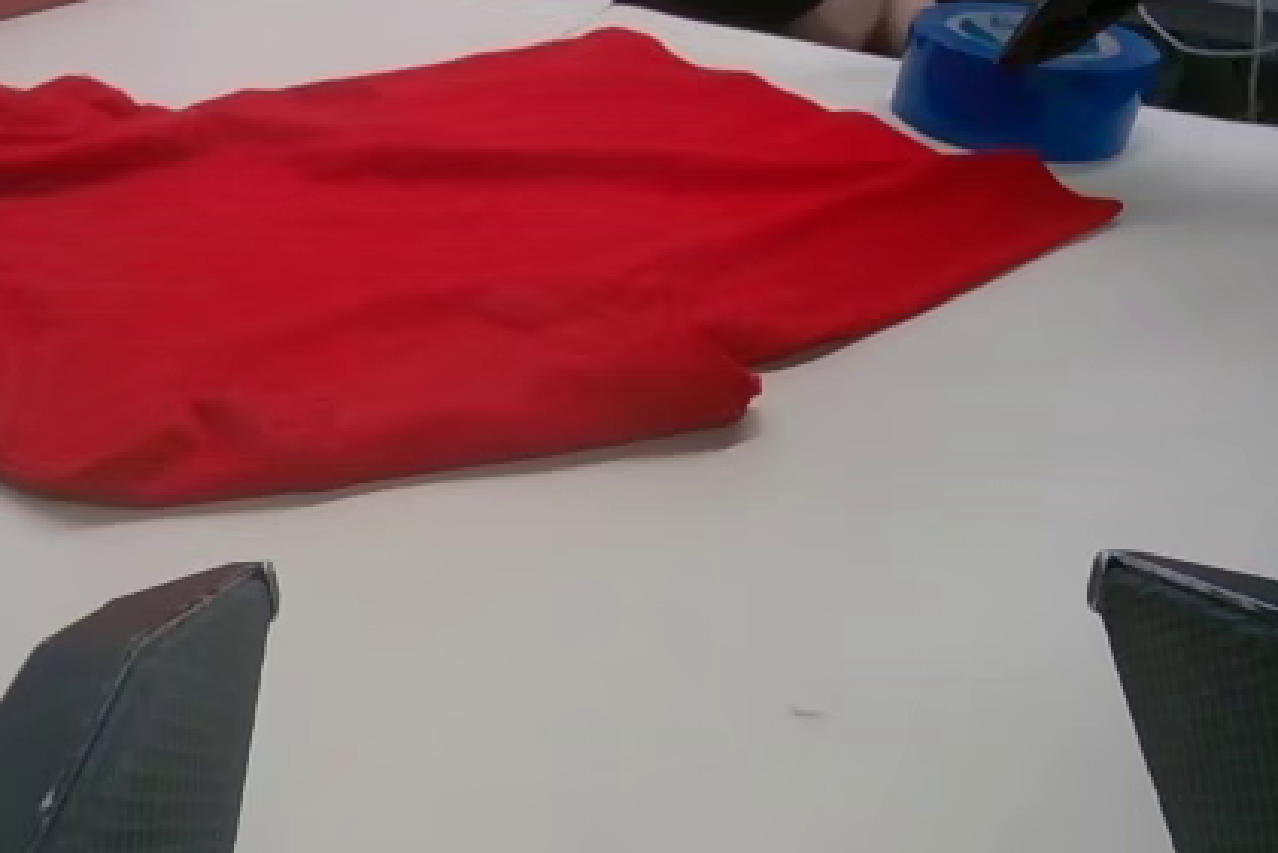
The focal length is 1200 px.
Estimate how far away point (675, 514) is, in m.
0.323
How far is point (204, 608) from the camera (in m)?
0.084
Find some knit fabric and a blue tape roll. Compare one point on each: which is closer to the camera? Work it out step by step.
Knit fabric: at (541, 250), depth ≈ 44.1 cm
Blue tape roll: at (1070, 107), depth ≈ 54.1 cm
Depths: 44.1 < 54.1
Closer to the camera: knit fabric
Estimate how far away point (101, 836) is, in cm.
6.5
